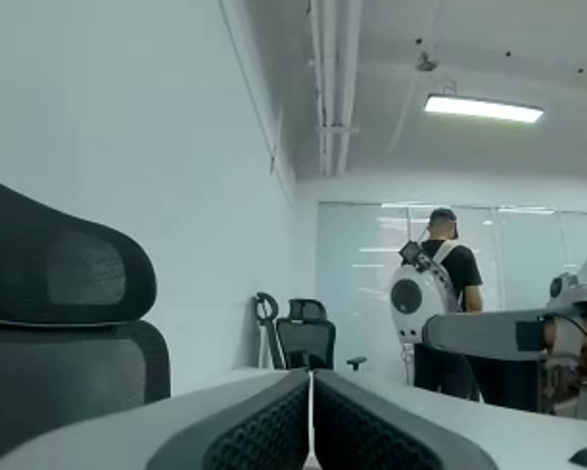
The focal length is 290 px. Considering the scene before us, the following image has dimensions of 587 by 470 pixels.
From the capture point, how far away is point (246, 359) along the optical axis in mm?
1565

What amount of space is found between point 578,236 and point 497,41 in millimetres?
2860

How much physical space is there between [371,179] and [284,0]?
225.1cm

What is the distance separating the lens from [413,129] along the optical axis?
3648 millimetres

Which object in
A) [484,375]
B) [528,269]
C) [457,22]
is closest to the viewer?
[484,375]

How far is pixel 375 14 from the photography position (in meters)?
2.445

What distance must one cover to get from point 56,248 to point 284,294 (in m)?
2.491

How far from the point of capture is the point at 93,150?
49.0cm

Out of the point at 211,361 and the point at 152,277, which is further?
the point at 211,361

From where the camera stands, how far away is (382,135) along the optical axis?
368.8cm

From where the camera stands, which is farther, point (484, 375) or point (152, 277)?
point (152, 277)

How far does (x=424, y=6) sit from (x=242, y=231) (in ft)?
9.295

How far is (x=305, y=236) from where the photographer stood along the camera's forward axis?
3.429 metres

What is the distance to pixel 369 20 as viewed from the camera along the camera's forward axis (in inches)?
98.84

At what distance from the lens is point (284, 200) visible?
2804 millimetres

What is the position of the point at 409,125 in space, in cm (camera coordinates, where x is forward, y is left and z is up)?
(366.0, -158.8, 151.8)

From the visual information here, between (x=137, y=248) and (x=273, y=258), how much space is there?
1830 mm

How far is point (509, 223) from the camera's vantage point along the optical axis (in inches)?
125.62

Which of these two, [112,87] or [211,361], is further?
[211,361]

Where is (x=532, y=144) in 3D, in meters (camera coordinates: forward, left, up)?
(3.400, -3.524, 1.349)

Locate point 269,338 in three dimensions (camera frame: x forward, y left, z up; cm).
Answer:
(170.7, 15.0, -63.1)

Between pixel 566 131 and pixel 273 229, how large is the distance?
457.5 centimetres

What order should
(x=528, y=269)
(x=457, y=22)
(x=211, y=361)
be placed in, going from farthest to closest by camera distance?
1. (x=528, y=269)
2. (x=457, y=22)
3. (x=211, y=361)
